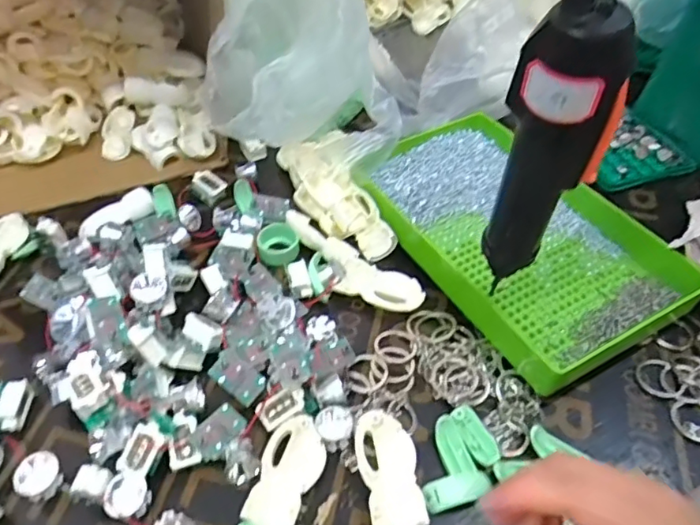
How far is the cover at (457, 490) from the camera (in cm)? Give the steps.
Endpoints: (425, 499), (489, 478)
Physical span ≈ 3.9 cm
Span in pixels = √((489 − 425)² + (499 − 478)²) = 67 px
Focal length ≈ 560 px
Distance from the camera = focal length × physical span ÷ span in pixels = 560 × 3.9 ÷ 67 = 32.6 cm
